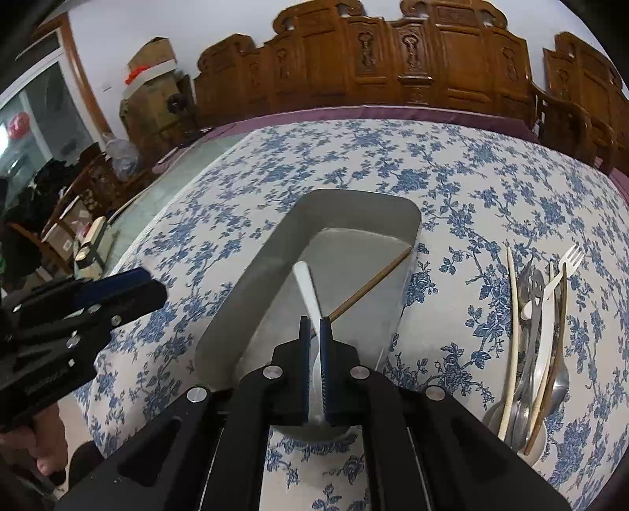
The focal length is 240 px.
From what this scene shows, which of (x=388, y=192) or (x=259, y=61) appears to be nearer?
(x=388, y=192)

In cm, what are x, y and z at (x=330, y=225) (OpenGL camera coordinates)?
(2.0, 4.5, -26.8)

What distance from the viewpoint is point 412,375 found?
6.23 inches

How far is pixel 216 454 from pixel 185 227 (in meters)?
0.402

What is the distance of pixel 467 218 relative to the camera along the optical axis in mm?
241

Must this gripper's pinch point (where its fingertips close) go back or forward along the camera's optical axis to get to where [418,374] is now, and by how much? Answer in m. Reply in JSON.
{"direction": "forward", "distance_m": 0.029}

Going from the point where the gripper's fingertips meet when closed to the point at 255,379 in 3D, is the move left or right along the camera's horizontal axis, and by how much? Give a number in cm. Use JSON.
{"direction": "left", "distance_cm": 2.1}

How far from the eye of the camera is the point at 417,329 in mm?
181

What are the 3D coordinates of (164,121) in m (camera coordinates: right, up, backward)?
(-1.049, 1.015, -1.248)

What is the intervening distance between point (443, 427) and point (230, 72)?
5.893 ft

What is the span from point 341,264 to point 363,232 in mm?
47

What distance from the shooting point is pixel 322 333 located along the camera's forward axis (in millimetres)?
108

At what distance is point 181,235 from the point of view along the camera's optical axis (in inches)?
14.23

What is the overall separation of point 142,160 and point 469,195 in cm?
186.7

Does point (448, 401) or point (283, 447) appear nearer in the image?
point (448, 401)

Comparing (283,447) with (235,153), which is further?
(235,153)

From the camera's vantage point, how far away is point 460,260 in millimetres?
210

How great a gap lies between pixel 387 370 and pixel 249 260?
0.193 m

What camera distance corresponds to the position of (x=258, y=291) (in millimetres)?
211

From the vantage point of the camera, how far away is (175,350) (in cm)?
21.9

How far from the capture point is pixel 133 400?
18.4 centimetres

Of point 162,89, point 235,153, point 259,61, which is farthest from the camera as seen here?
point 162,89

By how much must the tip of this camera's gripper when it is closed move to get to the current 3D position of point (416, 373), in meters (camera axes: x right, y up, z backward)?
(0.077, -0.045, -0.030)

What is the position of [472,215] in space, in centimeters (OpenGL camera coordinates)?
(19.1, 5.9, -24.2)

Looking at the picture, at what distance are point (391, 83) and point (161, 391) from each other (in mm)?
1305

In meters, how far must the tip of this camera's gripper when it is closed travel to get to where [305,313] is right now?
0.085

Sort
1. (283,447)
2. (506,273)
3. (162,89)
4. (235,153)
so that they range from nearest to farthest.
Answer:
(283,447) < (506,273) < (235,153) < (162,89)
